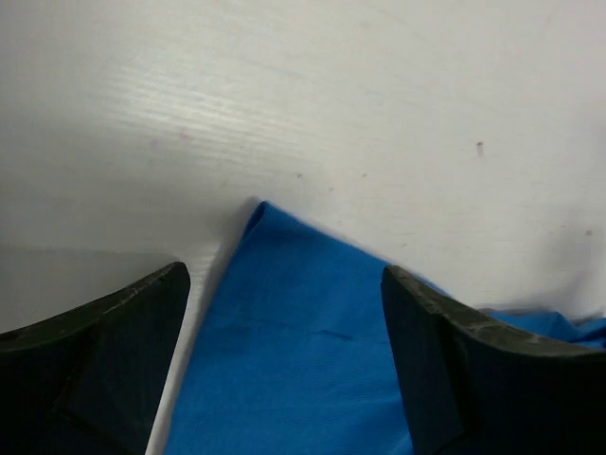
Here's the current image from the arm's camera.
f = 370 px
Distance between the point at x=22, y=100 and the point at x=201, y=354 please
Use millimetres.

116 millimetres

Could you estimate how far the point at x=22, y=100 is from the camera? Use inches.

4.3 inches

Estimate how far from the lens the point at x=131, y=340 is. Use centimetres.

10.1 centimetres

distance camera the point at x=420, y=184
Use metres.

0.202 metres

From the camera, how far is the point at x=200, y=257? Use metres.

0.152 metres

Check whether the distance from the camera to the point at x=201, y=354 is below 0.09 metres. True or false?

false

